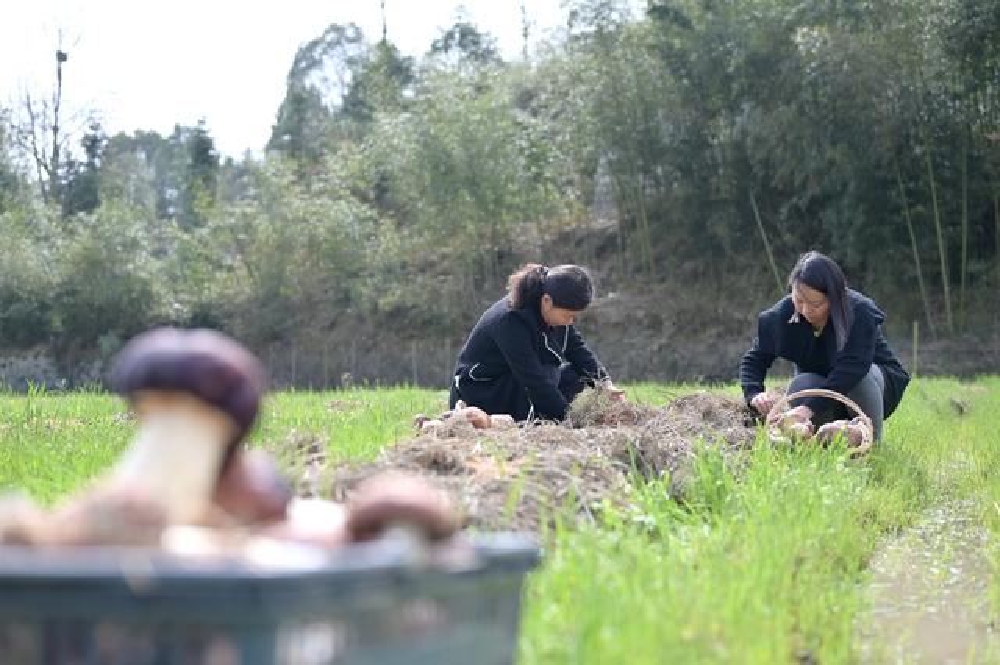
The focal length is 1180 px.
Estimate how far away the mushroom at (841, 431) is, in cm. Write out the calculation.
Endpoints: (815, 433), (864, 437)
Actual span ≈ 23.2 cm
Apparent span = √((864 - 815)² + (437 - 433)²) = 49 px
Distance = focal length · actual span / apparent span = 1180 · 23.2 / 49 = 558.7 cm
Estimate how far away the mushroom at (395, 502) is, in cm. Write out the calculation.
Endpoints: (346, 506), (454, 506)
Actual span ≈ 15.0 cm
Apparent span = 454 - 346 = 108 px
Distance = focal length · actual span / apparent span = 1180 · 15.0 / 108 = 163.9 cm
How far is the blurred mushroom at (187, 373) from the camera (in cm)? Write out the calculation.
Endpoints: (134, 337), (250, 432)
Actual span ≈ 21.0 cm
Apparent span = √((250 - 134)² + (432 - 337)²) = 150 px
Distance = focal length · actual span / apparent span = 1180 · 21.0 / 150 = 165.2 cm
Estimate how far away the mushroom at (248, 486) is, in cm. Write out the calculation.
Endpoints: (214, 495), (293, 494)
Actual span ≈ 12.3 cm
Apparent span = √((293 - 214)² + (495 - 494)²) = 79 px
Distance = focal length · actual span / apparent span = 1180 · 12.3 / 79 = 183.7 cm
